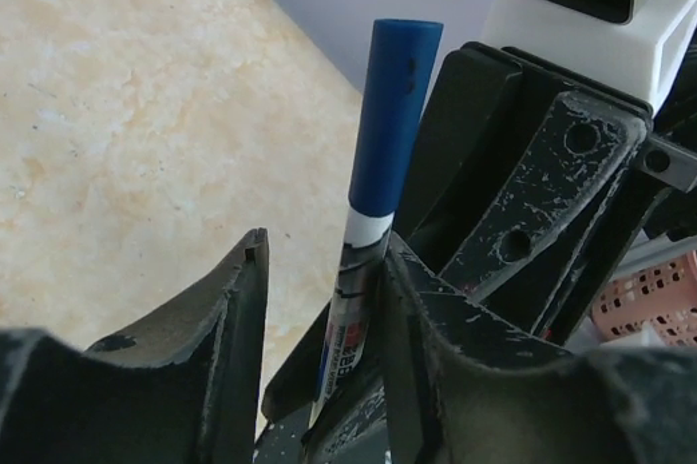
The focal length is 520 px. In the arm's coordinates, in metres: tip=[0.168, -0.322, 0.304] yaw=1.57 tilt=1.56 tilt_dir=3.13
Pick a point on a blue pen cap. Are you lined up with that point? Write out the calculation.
Blue pen cap: at (403, 47)
Where the gripper would land, going straight down: (74, 436)
Offset right in the picture ≈ -0.029 m (as if seen from straight overhead; perspective puts the point's pixel right of the landing spot)
Offset up in the picture ≈ -0.006 m (as if seen from straight overhead; perspective puts the point's pixel above the landing spot)
Picture right, in the arm's axes = (cos(yaw), sin(yaw)) = (cos(1.57), sin(1.57)) = (0.001, 1.000)
Picture up, in the arm's axes = (-sin(yaw), cos(yaw)) = (-1.000, 0.001)
Move = offset right × picture right + offset up × picture up = -0.029 × (0.001, 1.000) + (-0.006) × (-1.000, 0.001) = (0.006, -0.029) m
Goal = tip + move = (0.168, -0.322) + (0.006, -0.029) = (0.174, -0.351) m
Distance to move = √(0.006² + (-0.029)²) = 0.030 m
Lined up (within 0.02 m)? 0.030 ≥ 0.02, so no
